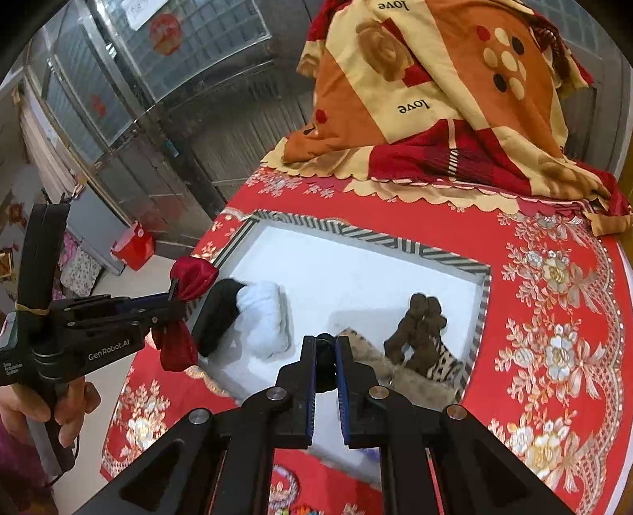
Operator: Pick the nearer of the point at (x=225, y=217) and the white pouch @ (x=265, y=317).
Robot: white pouch @ (x=265, y=317)
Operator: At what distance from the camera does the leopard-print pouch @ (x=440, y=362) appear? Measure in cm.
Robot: 19
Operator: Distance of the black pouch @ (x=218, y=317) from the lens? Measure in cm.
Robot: 28
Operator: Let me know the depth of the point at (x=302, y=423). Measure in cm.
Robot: 7
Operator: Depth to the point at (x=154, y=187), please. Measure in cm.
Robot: 130
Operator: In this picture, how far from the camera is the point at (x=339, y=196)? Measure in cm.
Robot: 40
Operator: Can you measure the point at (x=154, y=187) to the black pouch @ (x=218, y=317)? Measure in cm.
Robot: 145
